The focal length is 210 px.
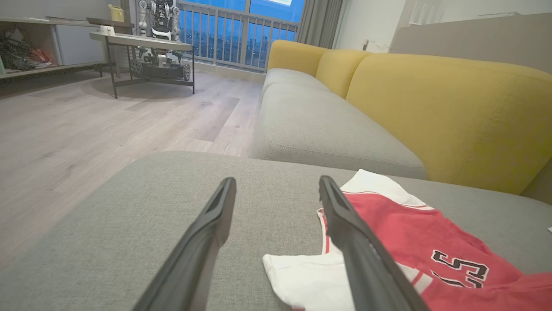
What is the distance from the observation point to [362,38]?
2.03 m

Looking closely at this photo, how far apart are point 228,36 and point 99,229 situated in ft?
11.33

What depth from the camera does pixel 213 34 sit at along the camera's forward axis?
10.323ft

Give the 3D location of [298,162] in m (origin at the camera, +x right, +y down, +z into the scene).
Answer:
(0.069, 0.037, 0.611)

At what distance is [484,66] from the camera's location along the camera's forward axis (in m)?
0.60

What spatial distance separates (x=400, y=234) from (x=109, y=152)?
1.19 meters

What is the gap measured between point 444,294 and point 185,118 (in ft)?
5.09

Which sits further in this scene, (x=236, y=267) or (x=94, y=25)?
(x=94, y=25)

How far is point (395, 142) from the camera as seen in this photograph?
746mm

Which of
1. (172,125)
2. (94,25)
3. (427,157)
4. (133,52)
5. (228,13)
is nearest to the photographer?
(427,157)

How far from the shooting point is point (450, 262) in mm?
245

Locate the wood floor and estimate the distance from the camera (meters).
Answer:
[107,125], 1.214 meters

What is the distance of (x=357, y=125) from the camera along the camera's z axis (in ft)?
2.62

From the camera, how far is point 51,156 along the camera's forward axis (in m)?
0.89

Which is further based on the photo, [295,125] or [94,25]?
[94,25]

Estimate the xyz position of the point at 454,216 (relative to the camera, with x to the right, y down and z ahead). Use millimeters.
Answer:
(302, 112, 340)

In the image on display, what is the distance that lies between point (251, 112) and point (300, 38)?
1842 mm

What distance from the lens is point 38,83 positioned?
166.2cm
